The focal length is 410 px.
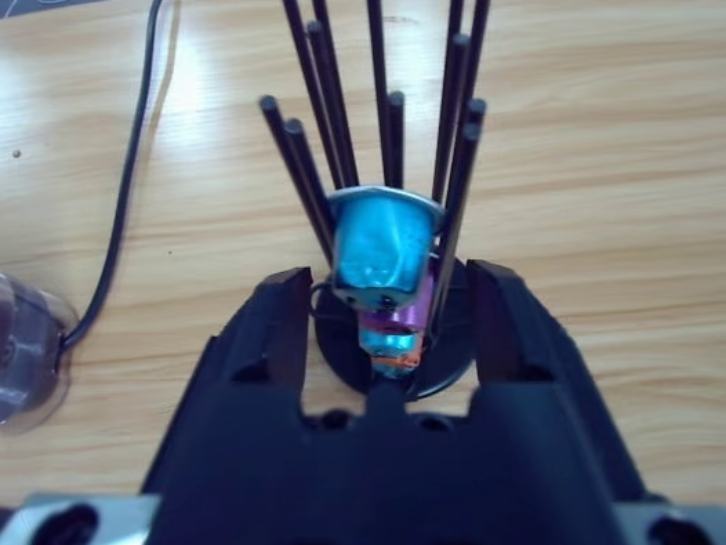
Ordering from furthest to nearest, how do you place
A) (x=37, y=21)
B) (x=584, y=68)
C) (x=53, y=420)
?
1. (x=37, y=21)
2. (x=584, y=68)
3. (x=53, y=420)

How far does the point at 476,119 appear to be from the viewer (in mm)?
83

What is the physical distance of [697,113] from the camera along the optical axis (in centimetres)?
31.4

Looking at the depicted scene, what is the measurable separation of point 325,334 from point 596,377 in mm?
173

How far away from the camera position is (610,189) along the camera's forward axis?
0.295 meters

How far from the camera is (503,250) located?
0.284 meters

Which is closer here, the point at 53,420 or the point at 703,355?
the point at 703,355

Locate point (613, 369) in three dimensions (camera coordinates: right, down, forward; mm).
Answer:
(156, 60, 246)

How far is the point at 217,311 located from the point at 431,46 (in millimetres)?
289

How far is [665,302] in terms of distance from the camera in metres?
0.259

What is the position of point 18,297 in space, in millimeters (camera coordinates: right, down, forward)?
(-202, 15, 247)

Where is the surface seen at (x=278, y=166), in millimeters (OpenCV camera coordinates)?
(-66, -83, 329)

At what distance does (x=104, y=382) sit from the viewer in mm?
272

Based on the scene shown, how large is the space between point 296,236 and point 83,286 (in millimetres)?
154

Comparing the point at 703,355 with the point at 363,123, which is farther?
the point at 363,123

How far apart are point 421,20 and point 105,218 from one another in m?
0.317

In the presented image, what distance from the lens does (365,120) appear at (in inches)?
13.39

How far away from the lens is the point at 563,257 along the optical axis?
27.8 cm

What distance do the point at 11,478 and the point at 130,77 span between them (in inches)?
12.84

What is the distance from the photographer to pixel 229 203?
0.319m

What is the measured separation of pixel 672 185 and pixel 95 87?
48.3 centimetres

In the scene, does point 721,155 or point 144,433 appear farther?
point 721,155

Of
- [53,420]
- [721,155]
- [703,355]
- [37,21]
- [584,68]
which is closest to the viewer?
[703,355]
